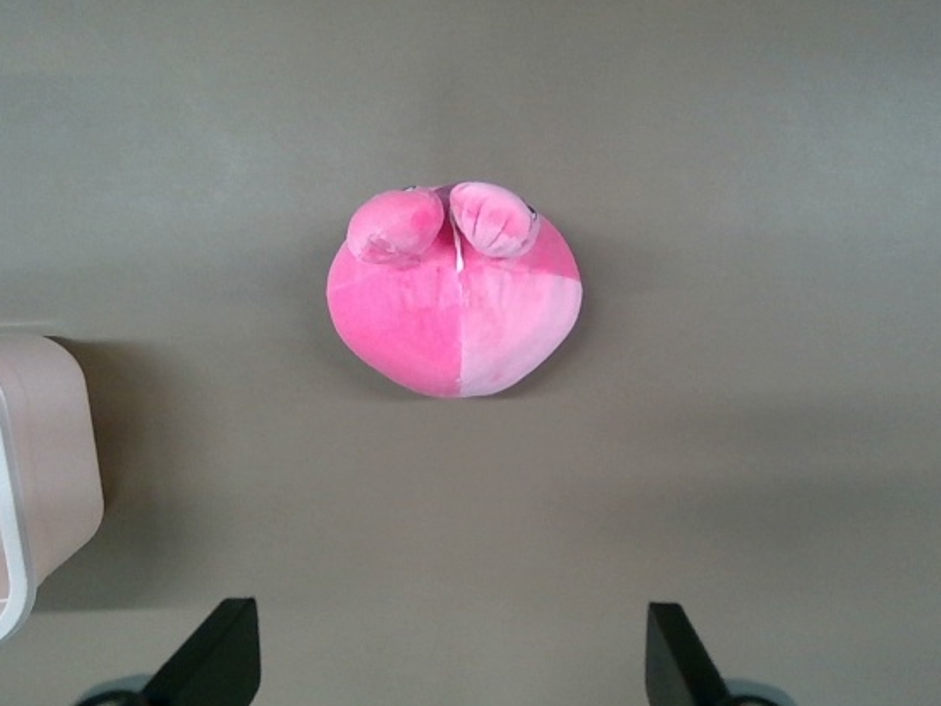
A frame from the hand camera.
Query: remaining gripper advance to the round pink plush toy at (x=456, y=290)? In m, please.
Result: 0.264 m
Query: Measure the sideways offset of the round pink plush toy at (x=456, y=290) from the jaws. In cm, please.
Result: 1.7 cm to the left
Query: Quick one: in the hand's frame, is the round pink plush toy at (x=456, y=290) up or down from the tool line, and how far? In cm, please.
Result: 8.6 cm up
